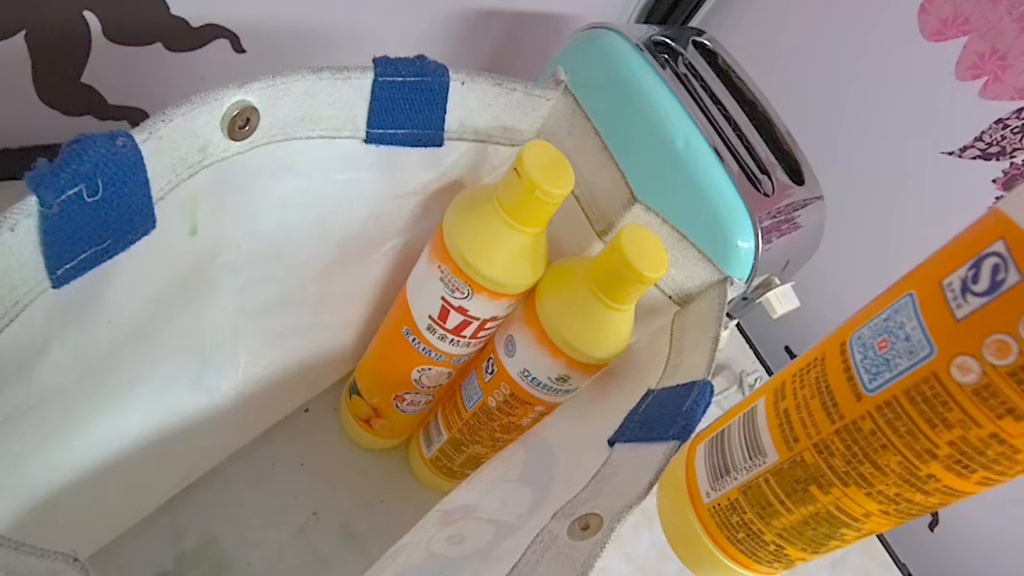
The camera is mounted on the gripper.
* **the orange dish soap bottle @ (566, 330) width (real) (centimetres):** 5.1
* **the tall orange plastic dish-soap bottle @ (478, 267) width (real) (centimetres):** 5.1
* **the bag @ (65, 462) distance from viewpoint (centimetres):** 26.2
